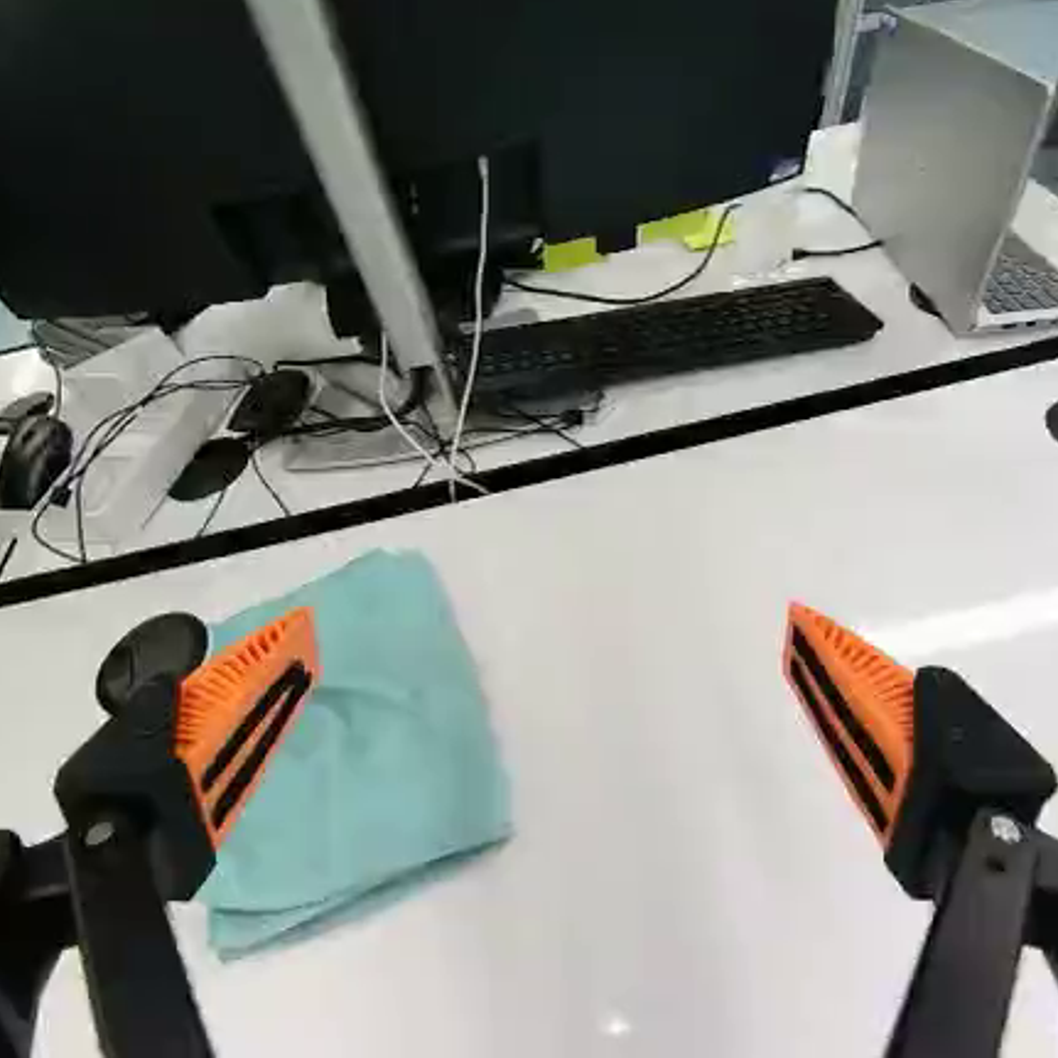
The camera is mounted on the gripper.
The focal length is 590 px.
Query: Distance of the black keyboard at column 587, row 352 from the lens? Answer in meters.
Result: 0.61 m
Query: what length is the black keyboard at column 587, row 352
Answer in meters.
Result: 0.40 m
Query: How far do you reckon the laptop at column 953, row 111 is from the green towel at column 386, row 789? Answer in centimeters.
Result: 74 cm
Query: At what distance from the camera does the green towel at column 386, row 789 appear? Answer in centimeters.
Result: 36 cm
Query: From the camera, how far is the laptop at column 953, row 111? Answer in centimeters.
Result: 54 cm
